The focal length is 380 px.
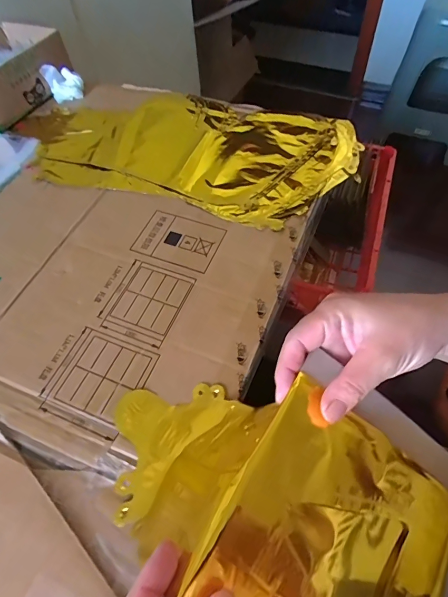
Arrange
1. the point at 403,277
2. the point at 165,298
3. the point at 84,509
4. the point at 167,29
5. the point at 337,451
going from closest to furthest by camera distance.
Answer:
the point at 337,451
the point at 84,509
the point at 165,298
the point at 167,29
the point at 403,277

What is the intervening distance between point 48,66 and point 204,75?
1165mm

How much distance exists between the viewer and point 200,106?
1.844 feet

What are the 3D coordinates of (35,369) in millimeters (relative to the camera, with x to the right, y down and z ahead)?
(-169, 64, 338)

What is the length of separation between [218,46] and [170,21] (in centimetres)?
40.3

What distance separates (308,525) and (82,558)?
0.527ft

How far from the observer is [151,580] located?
182 millimetres

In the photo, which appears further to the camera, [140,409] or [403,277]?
[403,277]

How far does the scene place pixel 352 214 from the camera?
0.817 metres

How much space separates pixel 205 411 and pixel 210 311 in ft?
0.320

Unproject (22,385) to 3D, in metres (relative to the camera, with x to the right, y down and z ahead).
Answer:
(-0.177, 0.076, 0.331)

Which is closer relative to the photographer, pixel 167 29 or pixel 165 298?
pixel 165 298

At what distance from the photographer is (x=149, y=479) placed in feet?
0.924

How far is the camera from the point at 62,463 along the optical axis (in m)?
0.297

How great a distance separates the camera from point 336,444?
0.237m

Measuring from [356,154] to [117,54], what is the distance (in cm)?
102.4

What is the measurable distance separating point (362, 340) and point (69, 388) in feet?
0.804

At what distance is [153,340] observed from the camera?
35.0cm

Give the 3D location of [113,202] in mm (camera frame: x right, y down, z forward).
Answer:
(-133, -115, 449)

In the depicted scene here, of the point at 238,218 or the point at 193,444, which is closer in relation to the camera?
the point at 193,444

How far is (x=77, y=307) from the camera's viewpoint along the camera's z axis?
1.223ft

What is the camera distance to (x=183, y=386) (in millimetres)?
326

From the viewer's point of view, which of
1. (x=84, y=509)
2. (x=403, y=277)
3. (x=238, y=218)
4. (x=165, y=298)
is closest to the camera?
(x=84, y=509)
